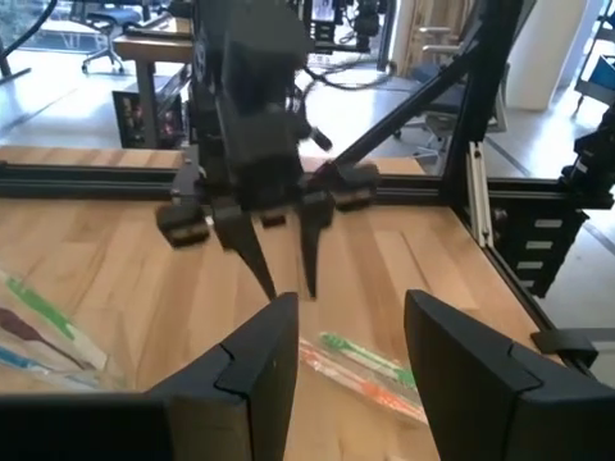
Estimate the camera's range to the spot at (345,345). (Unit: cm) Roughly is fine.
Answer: 39
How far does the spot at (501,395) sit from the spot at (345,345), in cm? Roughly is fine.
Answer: 34
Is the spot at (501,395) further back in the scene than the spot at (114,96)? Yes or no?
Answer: No
